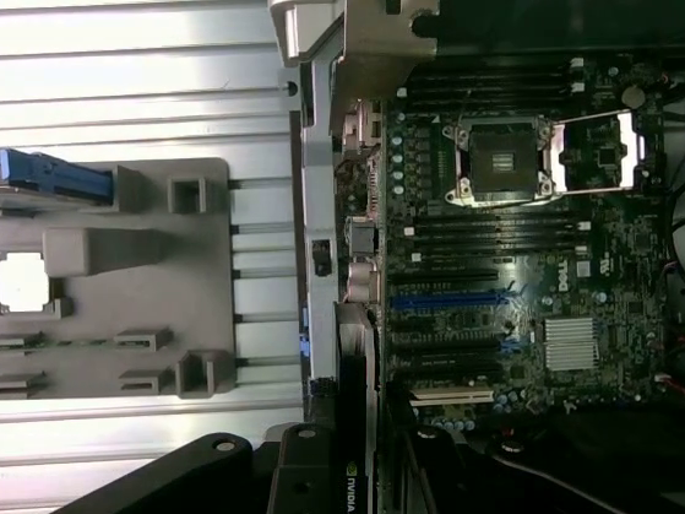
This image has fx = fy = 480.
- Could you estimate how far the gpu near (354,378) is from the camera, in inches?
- Roughly 5.5 inches
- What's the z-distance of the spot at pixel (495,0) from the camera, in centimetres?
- Roughly 29.8 centimetres
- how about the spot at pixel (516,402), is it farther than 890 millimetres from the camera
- No
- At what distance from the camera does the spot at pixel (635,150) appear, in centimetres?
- Roughly 36.2 centimetres
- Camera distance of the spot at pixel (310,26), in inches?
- Roughly 10.2 inches
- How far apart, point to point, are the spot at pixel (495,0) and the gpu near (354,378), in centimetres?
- Roughly 26.8 centimetres
